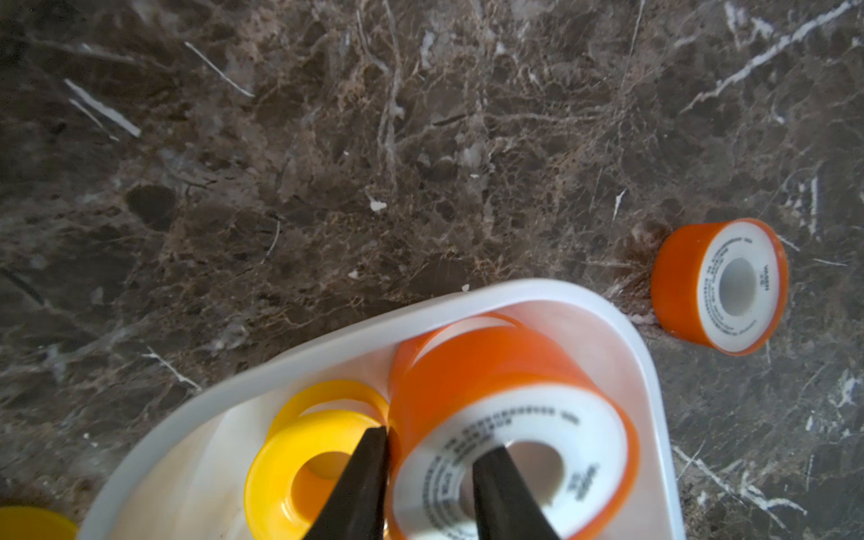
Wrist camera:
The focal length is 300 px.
Q1. Sideways, where's the adjacent orange spool at (721, 267) compared to the fingertips?
A: right 160 millimetres
B: left 160 millimetres
A1. A

Q2. The plain yellow plastic tape spool at (283, 510): nearer than 50 millimetres to the end effector's fingertips?
A: No
B: Yes
A2. A

Q3. Tell me whether the adjacent orange spool at (721, 267) is above or below the gripper axis in the wrist view, and how far. Give it in mm.
A3. up 14 millimetres

Q4. How far is the adjacent orange spool at (721, 267) beyond where the jaws currently end, along the gripper axis?
A: 52 millimetres
B: 86 millimetres
A4. B

